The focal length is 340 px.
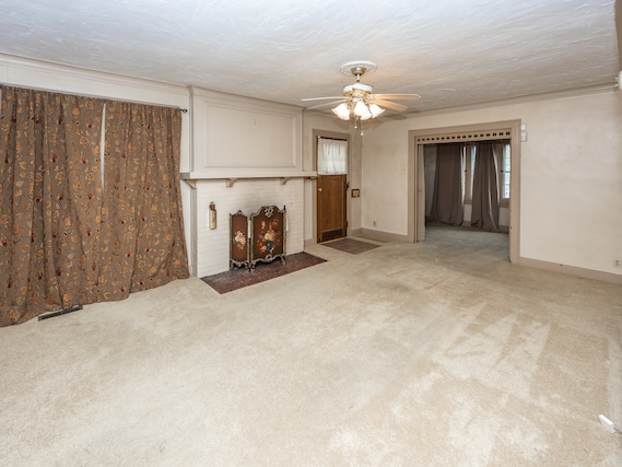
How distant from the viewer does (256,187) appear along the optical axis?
507 cm

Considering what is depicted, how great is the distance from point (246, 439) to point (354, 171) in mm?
5916

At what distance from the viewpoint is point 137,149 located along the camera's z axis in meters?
3.78

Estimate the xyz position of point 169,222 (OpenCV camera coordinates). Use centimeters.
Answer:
(-177, -14, 415)

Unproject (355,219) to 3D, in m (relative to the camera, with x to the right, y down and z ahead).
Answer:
(0.93, -0.30, 7.23)

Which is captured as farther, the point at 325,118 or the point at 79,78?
the point at 325,118

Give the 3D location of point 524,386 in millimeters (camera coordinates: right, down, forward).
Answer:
(1376, 992, 2260)

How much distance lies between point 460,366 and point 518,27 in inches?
101

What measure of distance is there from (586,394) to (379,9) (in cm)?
279

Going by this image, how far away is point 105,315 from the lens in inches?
128

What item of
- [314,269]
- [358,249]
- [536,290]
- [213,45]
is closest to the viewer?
[213,45]

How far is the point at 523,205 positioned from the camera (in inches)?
202

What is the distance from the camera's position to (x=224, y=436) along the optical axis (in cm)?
179

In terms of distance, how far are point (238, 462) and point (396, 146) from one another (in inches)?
237

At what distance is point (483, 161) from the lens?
318 inches

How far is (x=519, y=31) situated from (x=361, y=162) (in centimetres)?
454

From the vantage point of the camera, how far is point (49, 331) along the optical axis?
288 centimetres

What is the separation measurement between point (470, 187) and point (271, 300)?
6.78m

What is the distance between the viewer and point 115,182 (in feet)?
12.0

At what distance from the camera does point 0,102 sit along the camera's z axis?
2976mm

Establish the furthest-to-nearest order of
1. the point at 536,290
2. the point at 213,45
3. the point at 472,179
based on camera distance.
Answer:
1. the point at 472,179
2. the point at 536,290
3. the point at 213,45

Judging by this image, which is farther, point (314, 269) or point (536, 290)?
point (314, 269)

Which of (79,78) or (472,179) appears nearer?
(79,78)
